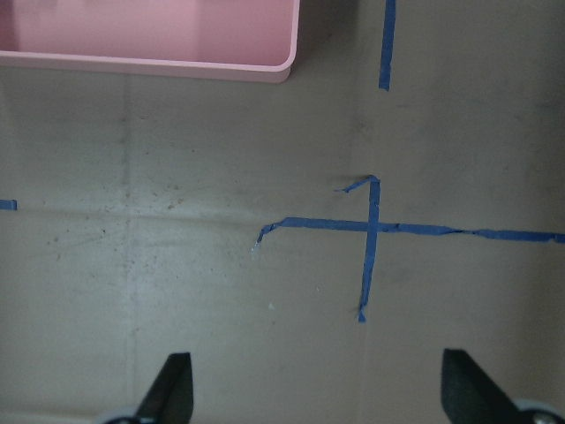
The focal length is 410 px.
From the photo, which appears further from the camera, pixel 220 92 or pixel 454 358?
pixel 220 92

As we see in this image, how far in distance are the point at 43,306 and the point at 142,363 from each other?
0.12 metres

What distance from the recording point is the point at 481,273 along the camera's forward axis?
16.39 inches

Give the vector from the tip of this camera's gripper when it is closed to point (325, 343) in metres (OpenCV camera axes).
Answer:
(0.032, 0.081, 0.275)

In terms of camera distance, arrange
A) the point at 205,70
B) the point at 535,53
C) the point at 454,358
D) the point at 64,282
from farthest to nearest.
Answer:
the point at 64,282 > the point at 535,53 > the point at 205,70 > the point at 454,358

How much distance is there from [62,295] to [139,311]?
87 millimetres

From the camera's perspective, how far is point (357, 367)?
43.7 cm

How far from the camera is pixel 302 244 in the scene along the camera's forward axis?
0.42 meters

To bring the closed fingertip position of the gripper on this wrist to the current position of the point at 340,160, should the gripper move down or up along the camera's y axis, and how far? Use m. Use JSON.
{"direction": "up", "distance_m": 0.109}

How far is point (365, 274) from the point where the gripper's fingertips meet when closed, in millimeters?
273

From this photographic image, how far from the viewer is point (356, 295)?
16.79 inches

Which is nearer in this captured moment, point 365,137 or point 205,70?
point 205,70

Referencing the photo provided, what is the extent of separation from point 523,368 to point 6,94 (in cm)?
60.7

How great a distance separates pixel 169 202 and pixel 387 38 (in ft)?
0.88

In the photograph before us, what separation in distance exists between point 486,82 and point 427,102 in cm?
5.8

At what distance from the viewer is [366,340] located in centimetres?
43.3

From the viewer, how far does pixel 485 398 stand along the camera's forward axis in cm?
11.3

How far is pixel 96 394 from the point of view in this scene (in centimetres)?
45.9

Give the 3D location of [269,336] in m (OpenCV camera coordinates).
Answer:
(-0.016, 0.132, 0.438)

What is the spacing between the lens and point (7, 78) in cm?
41.7

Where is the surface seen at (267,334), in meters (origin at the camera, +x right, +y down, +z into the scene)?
(-0.018, 0.130, 0.438)

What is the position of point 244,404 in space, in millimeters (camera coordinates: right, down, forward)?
(-43, 211, 450)

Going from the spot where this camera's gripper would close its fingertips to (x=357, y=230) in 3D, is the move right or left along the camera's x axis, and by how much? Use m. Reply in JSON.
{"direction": "right", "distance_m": 0.062}

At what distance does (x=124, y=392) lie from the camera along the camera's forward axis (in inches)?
17.98

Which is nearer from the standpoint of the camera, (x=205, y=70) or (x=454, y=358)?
(x=454, y=358)

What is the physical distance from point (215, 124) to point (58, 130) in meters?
0.16

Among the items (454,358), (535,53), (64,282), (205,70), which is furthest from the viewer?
(64,282)
